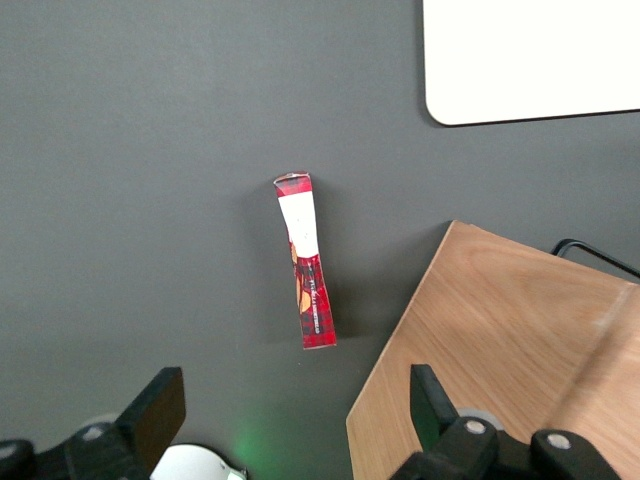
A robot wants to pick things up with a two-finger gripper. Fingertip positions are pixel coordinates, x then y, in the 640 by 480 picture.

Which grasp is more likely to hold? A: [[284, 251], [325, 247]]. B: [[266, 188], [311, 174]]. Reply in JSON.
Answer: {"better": "A", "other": "off_balance"}

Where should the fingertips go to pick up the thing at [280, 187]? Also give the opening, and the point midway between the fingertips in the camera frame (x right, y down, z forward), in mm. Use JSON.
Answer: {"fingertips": [[284, 265], [328, 258]], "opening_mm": 54, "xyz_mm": [-19, 20, 471]}

